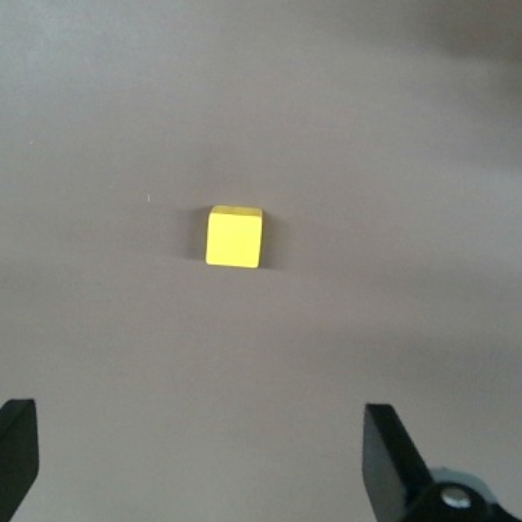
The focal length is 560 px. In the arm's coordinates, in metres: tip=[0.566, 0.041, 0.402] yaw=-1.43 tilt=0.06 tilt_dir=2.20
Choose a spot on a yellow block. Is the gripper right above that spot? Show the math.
Yellow block: at (233, 230)
Going straight down, the gripper lands at: (246, 225)
Gap right in the image: about -0.012 m
Gap up in the image: about -0.005 m
Image right, in the arm's axes = (cos(yaw), sin(yaw)) = (cos(-1.43), sin(-1.43)) = (0.140, -0.990)
Image up, in the arm's axes = (-sin(yaw), cos(yaw)) = (0.990, 0.140)
Move = gap right * image right + gap up * image up = -0.012 * (0.140, -0.990) + (-0.005) * (0.990, 0.140) = (-0.007, 0.011) m
New position = tip + move = (0.566, 0.041) + (-0.007, 0.011) = (0.559, 0.052) m
Distance to move = sqrt((-0.007)^2 + 0.011^2) = 0.013 m
Lined up (within 0.02 m)? 0.013 < 0.02, so yes
